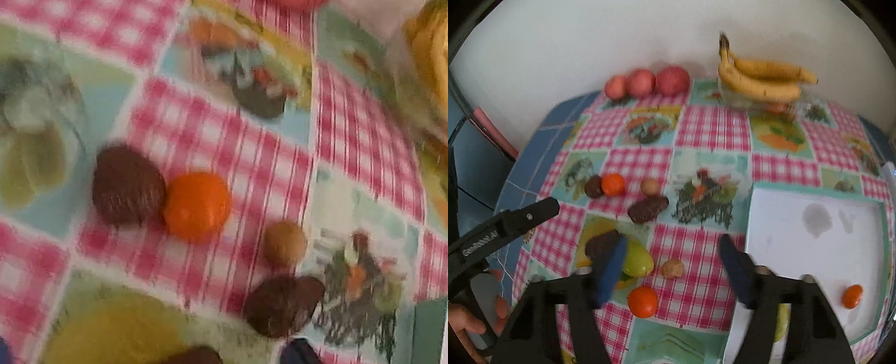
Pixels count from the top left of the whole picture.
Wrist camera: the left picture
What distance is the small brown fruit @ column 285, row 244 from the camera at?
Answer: Roughly 21.3 cm.
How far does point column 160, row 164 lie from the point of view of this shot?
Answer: Roughly 21.8 cm.
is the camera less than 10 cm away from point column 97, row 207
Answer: No.
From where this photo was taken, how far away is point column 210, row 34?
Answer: Roughly 28.3 cm.
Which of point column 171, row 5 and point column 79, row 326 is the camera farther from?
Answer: Point column 171, row 5.
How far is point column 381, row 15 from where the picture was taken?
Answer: Roughly 43.5 cm.
